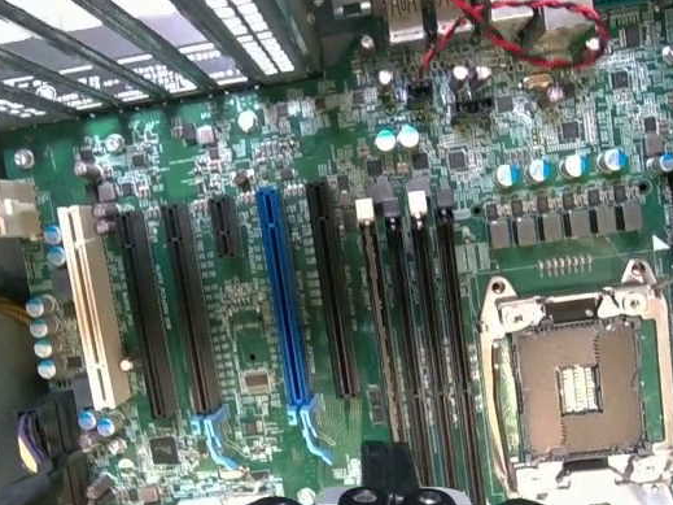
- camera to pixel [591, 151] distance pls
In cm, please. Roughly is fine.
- 20 cm
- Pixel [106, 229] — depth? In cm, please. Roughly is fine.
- 21 cm
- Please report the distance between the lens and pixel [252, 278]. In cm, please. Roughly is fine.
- 22 cm
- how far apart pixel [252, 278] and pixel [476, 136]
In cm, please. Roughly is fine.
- 11 cm
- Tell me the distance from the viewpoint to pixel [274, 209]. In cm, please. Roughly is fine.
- 21 cm
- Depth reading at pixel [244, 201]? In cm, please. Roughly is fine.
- 22 cm
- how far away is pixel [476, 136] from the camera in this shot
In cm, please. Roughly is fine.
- 21 cm
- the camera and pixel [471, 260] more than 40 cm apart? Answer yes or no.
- no
